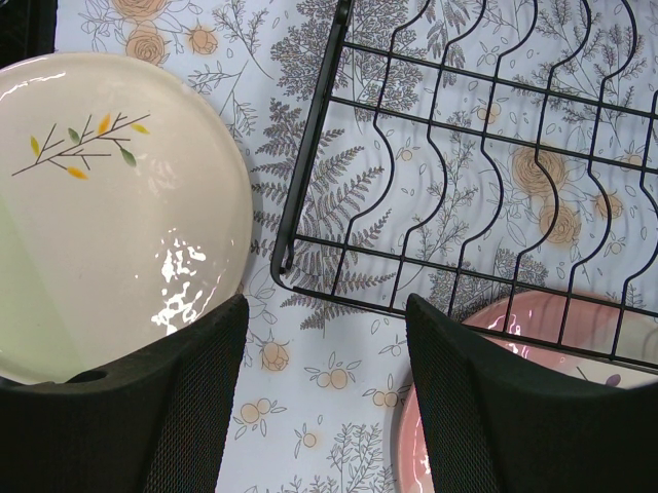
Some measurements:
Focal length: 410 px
Input: Which way should the pink plate near (536, 315) slide to reach the farther side edge of the photo, right or left?
Output: left
Input: To move the pink plate near (536, 315) to the centre of the picture, should it be slid left or right?
Output: left
